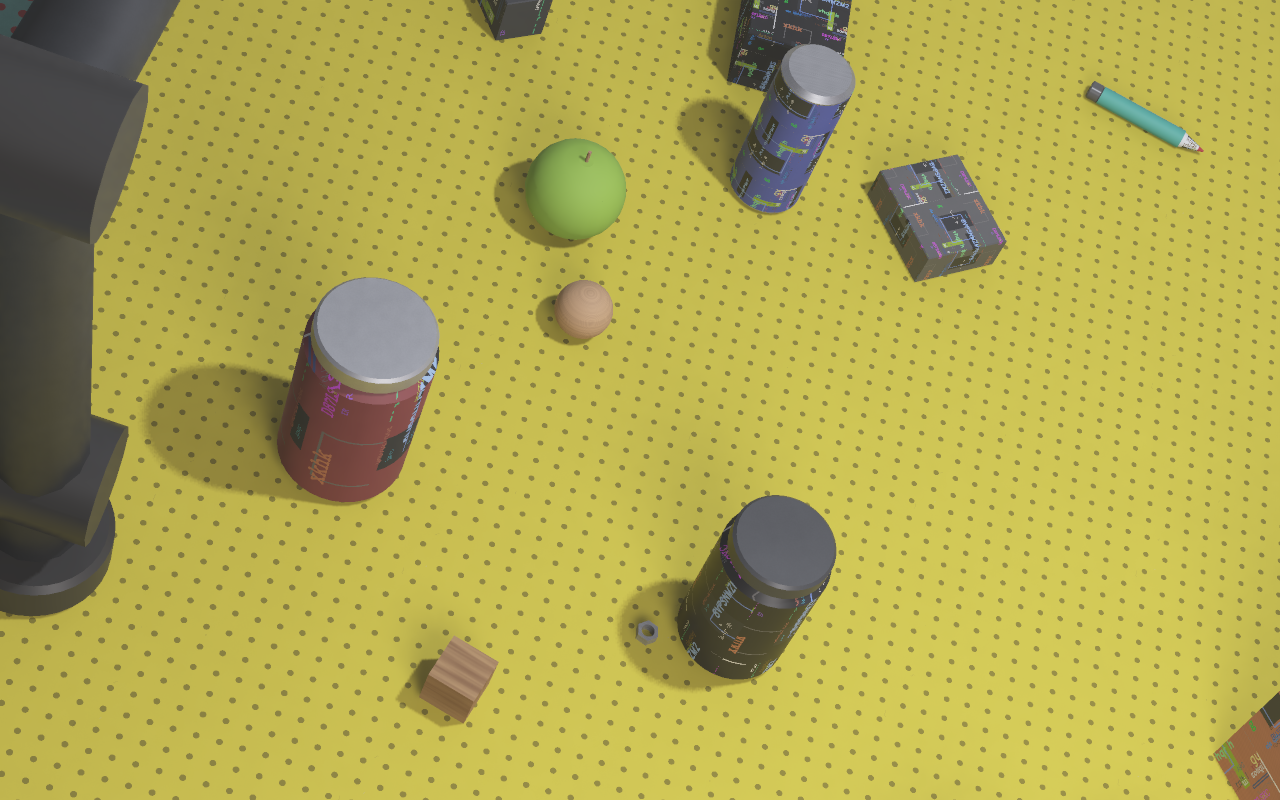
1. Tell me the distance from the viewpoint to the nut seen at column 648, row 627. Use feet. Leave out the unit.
5.3
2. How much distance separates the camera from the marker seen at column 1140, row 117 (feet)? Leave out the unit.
6.4
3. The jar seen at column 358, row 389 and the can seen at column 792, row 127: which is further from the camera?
can
